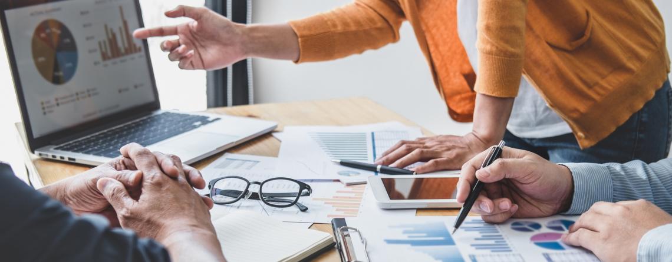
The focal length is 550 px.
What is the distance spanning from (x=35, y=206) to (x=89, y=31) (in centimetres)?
91

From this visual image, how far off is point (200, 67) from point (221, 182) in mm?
462

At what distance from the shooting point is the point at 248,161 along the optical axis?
1101 mm

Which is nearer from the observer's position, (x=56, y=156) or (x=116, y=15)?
(x=56, y=156)

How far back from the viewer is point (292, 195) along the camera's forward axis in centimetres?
89

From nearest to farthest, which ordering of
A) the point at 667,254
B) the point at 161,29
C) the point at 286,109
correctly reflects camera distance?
the point at 667,254 < the point at 161,29 < the point at 286,109

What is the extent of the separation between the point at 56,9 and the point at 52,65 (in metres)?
0.12

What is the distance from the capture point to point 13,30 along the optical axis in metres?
1.08

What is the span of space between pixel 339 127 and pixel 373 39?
0.85 ft

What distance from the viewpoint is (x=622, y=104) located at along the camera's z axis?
3.74 ft

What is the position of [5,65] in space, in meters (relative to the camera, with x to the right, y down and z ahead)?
(-0.96, -0.19, 1.59)

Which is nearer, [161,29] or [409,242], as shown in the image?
[409,242]

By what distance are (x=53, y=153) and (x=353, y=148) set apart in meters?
0.61

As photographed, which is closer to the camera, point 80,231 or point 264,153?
point 80,231

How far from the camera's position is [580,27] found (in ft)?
3.55

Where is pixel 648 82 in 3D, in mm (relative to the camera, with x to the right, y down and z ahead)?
(660, -102, 1156)

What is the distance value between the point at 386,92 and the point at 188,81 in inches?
37.9

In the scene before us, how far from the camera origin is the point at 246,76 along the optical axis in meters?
2.48

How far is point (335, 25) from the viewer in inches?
54.0

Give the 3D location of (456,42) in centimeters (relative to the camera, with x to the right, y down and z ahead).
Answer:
(30, -22, 136)

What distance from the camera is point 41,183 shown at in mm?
997

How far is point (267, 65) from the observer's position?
101 inches

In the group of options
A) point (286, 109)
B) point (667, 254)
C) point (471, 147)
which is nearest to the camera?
point (667, 254)
